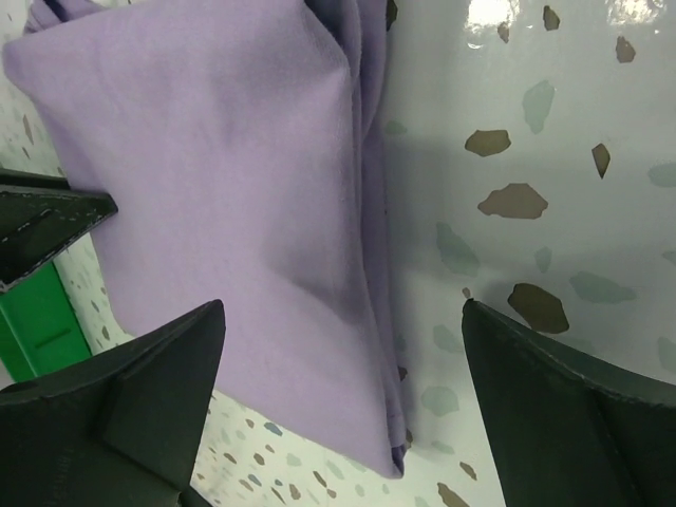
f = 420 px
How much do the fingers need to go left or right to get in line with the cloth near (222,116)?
About 4.6 cm left.
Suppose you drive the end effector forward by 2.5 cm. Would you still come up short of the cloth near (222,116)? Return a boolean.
true
